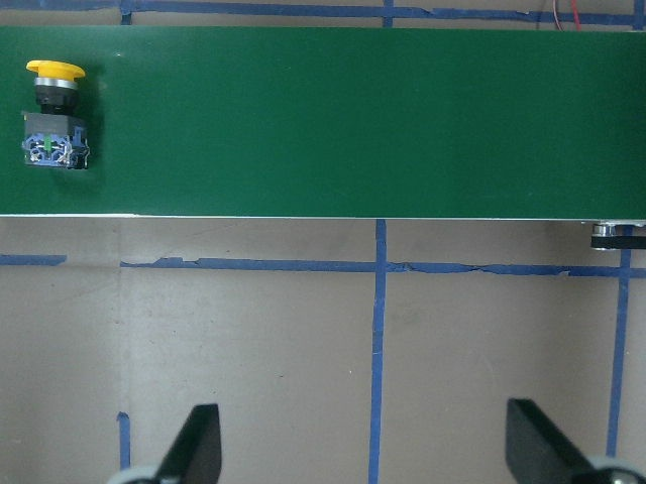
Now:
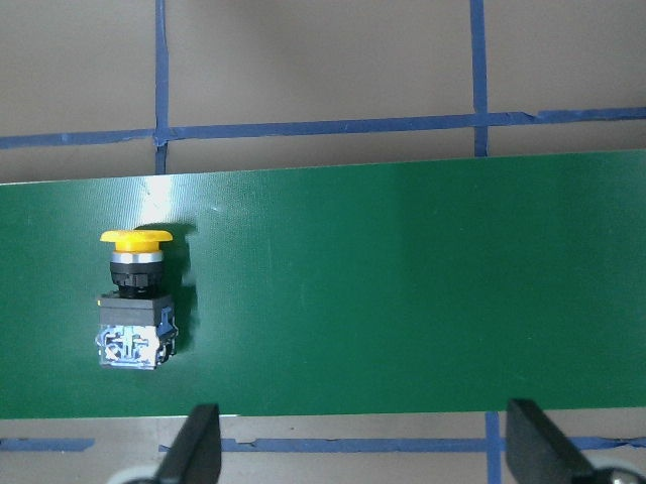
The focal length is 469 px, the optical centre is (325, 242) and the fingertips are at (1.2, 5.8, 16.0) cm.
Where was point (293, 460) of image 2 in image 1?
[227, 275]
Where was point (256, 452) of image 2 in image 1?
[199, 268]
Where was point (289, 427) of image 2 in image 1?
[225, 249]
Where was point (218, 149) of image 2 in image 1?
[173, 21]
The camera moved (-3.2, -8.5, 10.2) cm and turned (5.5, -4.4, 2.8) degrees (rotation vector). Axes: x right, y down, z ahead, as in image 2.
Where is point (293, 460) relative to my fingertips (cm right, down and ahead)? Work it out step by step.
In image 1: (227, 275)
Lens distortion: small
Without the rotation = (227, 275) rotated by (-5.5, 4.4, -2.8) degrees = (266, 324)
Disparity in y = 324 − 460 = -136 px
Pixels from centre = 324 − 242 = 82 px
Depth = (focal length × move down − pixels from centre × move ahead) / disparity = (469 × (-8.5) − 82 × 10.2) / (-136) = (-3986.5 − 836.4) / (-136) = -4822.9 / (-136) = 35.5 cm
Right of the camera = (x − centre x) × depth / focal length = (293 − 325) × 35.5 / 469 = -2.4 cm
Down from the camera = (y − centre y) × depth / focal length = (460 − 242) × 35.5 / 469 = 16.5 cm
Offset = (right, down, depth) − fingertips = (-2.4, 16.5, 35.5) − (1.2, 5.8, 16.0) = (-3.6, 10.7, 19.5) cm
Between the fingers? no
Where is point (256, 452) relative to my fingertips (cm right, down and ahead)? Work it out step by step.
In image 1: (199, 268)
Lens distortion: small
Without the rotation = (199, 268) rotated by (-5.5, 4.4, -2.8) degrees = (238, 318)
Disparity in y = 318 − 452 = -134 px
Pixels from centre = 318 − 242 = 76 px
Depth = (focal length × move down − pixels from centre × move ahead) / disparity = (469 × (-8.5) − 76 × 10.2) / (-134) = (-3986.5 − 775.2) / (-134) = -4761.7 / (-134) = 35.5 cm
Right of the camera = (x − centre x) × depth / focal length = (256 − 325) × 35.5 / 469 = -5.2 cm
Down from the camera = (y − centre y) × depth / focal length = (452 − 242) × 35.5 / 469 = 15.9 cm
Offset = (right, down, depth) − fingertips = (-5.2, 15.9, 35.5) − (1.2, 5.8, 16.0) = (-6.4, 10.1, 19.5) cm
Between the fingers? no
